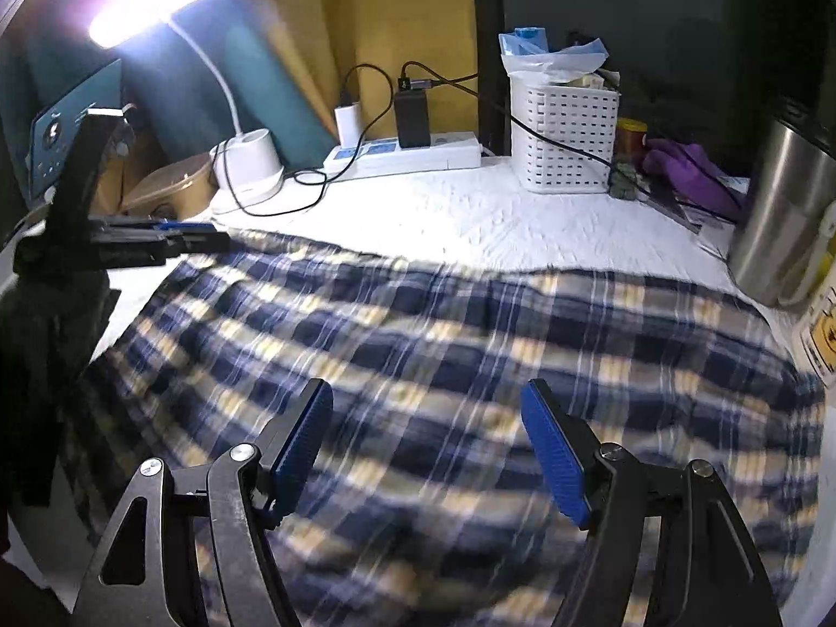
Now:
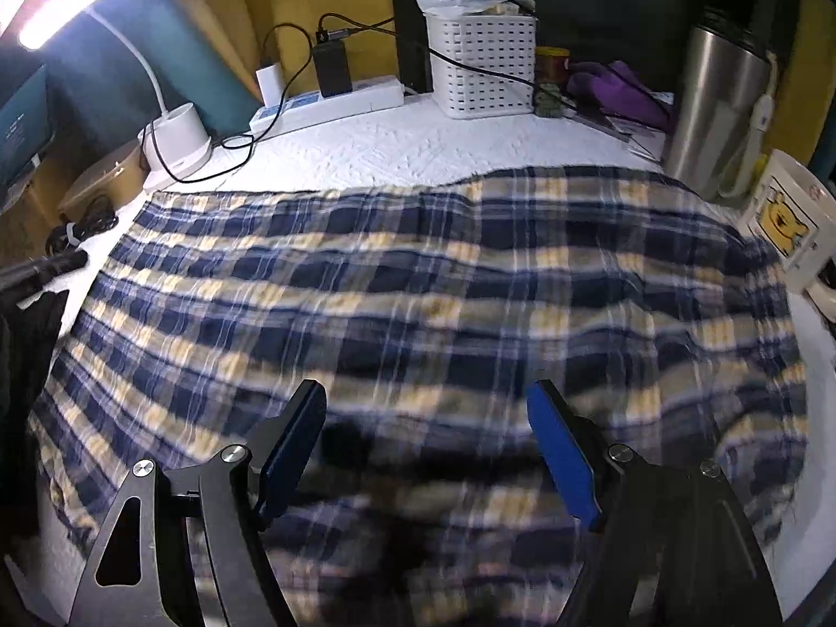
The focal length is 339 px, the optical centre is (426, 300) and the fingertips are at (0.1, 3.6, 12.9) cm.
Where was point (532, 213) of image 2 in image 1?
[607, 319]
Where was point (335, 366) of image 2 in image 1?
[389, 459]
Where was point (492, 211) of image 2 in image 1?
[564, 308]
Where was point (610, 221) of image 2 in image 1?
[680, 339]
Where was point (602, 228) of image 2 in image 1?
[670, 344]
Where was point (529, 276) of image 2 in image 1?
[590, 387]
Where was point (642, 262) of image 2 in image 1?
[697, 382]
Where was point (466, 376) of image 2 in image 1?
[512, 486]
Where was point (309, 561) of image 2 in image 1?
[317, 625]
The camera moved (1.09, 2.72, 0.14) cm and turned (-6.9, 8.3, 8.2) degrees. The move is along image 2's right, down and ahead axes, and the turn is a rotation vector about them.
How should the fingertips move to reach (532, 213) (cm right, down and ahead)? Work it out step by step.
In image 1: (607, 319)
Lens distortion: too large to triangulate
Estimated depth: about 16.2 cm
Right of the camera: about 5.4 cm
Down from the camera: about -4.5 cm
From the fingertips = (right, down, depth) - fingertips = (5.4, -4.5, 16.2) - (0.1, 3.6, 12.9) = (5.3, -8.1, 3.3) cm
Between the fingers? no
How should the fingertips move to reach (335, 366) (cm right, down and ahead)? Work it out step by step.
In image 1: (389, 459)
Lens distortion: too large to triangulate
Estimated depth: about 14.4 cm
Right of the camera: about -4.0 cm
Down from the camera: about 2.9 cm
From the fingertips = (right, down, depth) - fingertips = (-4.0, 2.9, 14.4) - (0.1, 3.6, 12.9) = (-4.1, -0.7, 1.5) cm
Between the fingers? no
